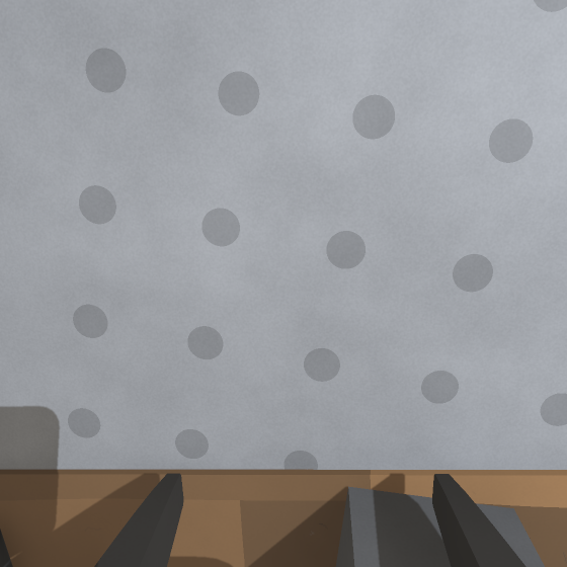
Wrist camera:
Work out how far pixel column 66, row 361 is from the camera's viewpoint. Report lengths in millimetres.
Its depth is about 161 mm.

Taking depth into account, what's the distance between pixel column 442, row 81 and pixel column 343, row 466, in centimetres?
About 12.3 cm.

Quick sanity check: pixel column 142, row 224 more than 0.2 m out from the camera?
No

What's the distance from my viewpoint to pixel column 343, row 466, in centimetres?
The depth is 16.4 cm.

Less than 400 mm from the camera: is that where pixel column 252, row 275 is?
Yes

